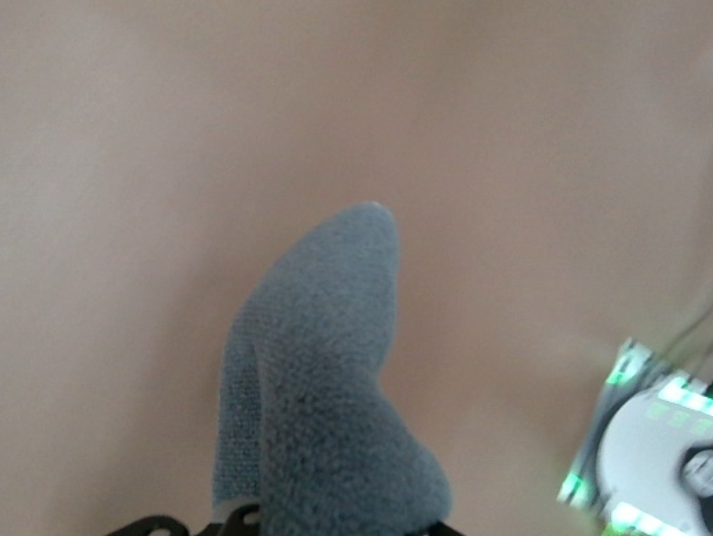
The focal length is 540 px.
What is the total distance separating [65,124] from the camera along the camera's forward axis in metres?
0.383

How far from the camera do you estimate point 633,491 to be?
22.68 inches

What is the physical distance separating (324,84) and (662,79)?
0.434m

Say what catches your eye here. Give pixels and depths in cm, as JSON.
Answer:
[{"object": "towel", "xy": [326, 412], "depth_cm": 13.9}]

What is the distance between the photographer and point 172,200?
0.417 meters

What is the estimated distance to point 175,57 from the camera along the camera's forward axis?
41.4 cm

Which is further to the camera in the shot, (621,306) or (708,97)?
(708,97)

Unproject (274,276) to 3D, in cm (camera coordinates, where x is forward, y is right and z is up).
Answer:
(16.3, -2.5, -0.3)

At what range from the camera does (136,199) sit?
40.6 centimetres

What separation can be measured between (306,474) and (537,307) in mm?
507

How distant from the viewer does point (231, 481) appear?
0.472 feet

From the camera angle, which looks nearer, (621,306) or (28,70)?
(28,70)

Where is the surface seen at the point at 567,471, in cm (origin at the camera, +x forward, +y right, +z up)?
(60.1, 23.6, -22.9)

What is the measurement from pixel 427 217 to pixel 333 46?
0.176 meters

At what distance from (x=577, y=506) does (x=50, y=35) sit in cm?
68.6

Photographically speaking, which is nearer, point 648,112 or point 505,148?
point 505,148

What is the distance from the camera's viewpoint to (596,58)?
0.598 m

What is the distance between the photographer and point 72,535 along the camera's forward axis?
0.393 meters
